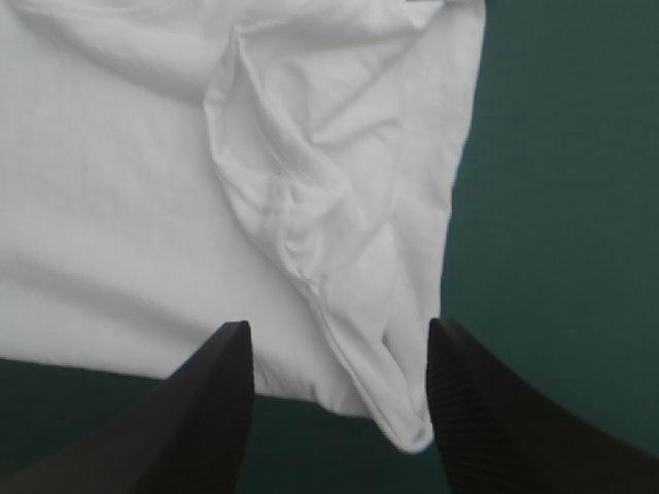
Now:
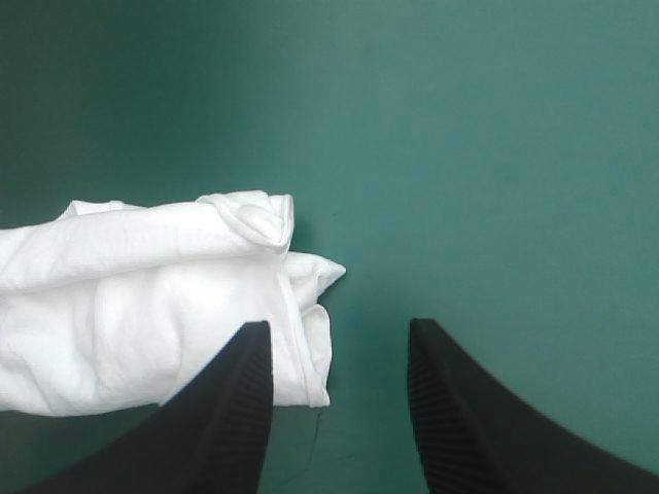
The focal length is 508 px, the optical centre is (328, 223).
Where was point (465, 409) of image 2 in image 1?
on the gripper
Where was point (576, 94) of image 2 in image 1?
out of view
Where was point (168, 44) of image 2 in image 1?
out of view
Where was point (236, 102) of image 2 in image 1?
out of view
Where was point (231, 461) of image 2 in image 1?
on the gripper
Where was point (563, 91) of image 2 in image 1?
out of view
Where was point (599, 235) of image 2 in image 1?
out of view
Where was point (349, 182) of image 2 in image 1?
out of view
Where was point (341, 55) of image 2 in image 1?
out of view
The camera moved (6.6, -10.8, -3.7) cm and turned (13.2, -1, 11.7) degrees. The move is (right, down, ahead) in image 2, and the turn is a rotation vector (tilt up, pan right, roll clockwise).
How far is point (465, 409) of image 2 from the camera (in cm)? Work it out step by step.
Match in image 1: it moves with the camera, so can't triangulate
Depth ~ 8.0 cm
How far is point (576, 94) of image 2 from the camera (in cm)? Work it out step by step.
Match in image 1: out of view, so can't triangulate
Depth ~ 31.5 cm
